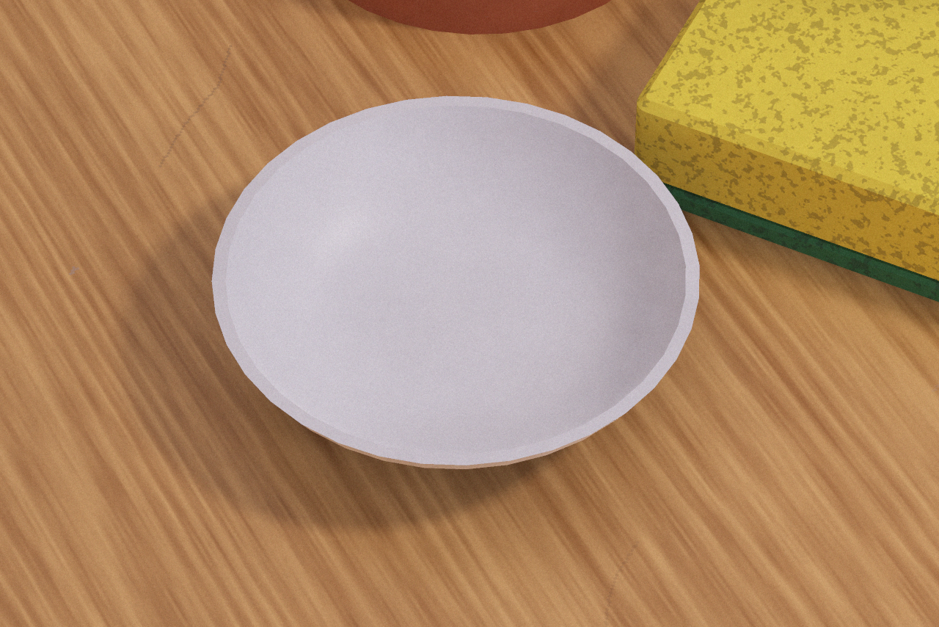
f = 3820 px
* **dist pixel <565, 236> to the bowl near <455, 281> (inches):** 1.1
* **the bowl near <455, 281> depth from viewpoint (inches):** 33.9
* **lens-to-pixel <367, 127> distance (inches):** 34.1
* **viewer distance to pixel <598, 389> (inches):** 32.8
